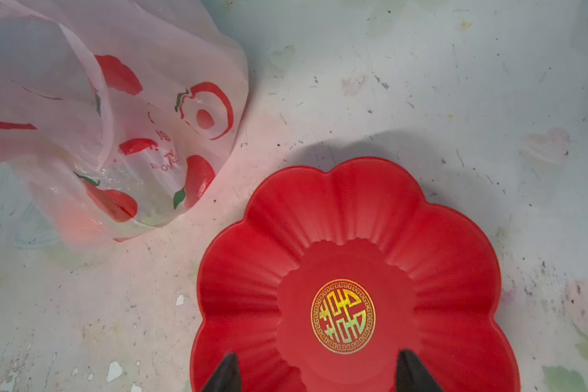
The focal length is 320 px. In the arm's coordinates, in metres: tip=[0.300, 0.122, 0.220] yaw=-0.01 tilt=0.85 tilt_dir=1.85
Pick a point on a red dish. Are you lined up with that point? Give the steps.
Red dish: pixel (441, 233)
Where the gripper would land if lowered straight down: (384, 325)
Offset right in the picture ≈ 0.054 m
Offset up in the picture ≈ 0.066 m
Picture right, in the arm's axes = (cos(yaw), sin(yaw)) = (cos(-0.01), sin(-0.01)) = (1.000, -0.010)
Picture up, in the arm's axes = (-sin(yaw), cos(yaw)) = (0.010, 1.000)
Move = offset right * picture right + offset up * picture up = 0.054 * (1.000, -0.010) + 0.066 * (0.010, 1.000) = (0.055, 0.065) m
New position = tip + move = (0.300, 0.122) + (0.055, 0.065) = (0.355, 0.187) m
Distance to move = sqrt(0.055^2 + 0.065^2) = 0.085 m
Lined up (within 0.02 m)? 0.085 >= 0.02, so no
